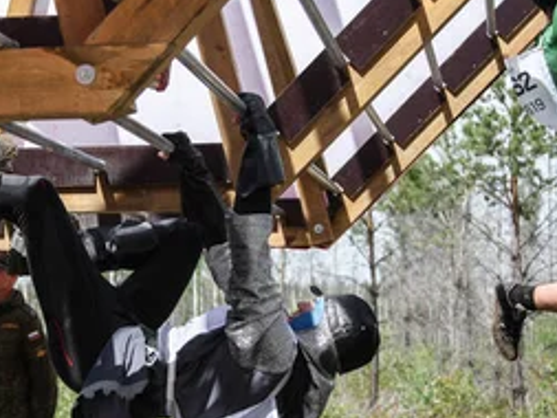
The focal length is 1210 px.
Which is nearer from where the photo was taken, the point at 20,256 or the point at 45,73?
the point at 45,73

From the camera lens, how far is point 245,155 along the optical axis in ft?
11.7

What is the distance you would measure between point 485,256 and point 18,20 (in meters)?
18.9

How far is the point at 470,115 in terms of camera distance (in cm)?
1481

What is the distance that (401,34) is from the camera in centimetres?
494

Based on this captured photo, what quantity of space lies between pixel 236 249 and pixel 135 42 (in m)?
1.01

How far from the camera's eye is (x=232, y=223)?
3.57 metres

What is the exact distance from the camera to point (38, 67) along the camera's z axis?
9.11ft

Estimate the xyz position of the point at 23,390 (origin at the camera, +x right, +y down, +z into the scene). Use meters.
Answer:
(-1.28, 0.91, 5.96)

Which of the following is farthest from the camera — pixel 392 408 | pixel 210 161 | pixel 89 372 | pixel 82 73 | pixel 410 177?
pixel 410 177

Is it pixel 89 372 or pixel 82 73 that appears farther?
pixel 89 372

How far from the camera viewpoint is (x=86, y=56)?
9.01ft

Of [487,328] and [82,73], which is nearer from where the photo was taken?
[82,73]

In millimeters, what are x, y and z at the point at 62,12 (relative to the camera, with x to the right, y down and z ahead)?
(-498, -455, 2783)

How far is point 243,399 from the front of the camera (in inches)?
148

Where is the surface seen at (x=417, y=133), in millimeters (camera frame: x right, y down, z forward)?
(666, -366, 5979)

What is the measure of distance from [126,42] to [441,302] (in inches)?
849

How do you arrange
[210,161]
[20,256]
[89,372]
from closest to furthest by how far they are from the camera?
[89,372]
[20,256]
[210,161]

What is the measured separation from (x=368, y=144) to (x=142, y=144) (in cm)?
116

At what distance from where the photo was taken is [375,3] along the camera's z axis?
5.06 metres

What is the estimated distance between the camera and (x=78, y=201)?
18.6 ft

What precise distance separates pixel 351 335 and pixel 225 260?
479 millimetres

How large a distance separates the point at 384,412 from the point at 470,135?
3.62 meters
